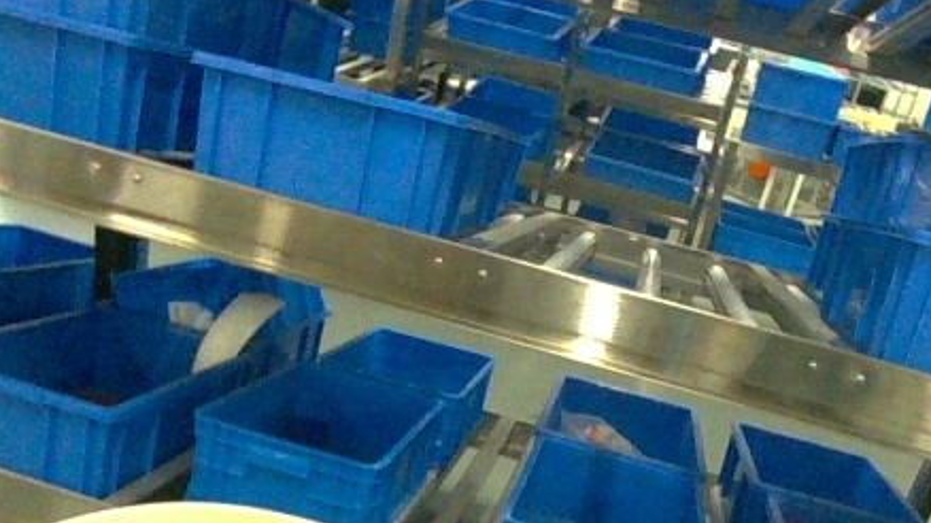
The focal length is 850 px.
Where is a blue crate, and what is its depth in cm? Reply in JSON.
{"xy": [385, 160], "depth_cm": 105.0}
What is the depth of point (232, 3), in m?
1.308
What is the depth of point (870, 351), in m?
1.031
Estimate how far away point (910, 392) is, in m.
0.989
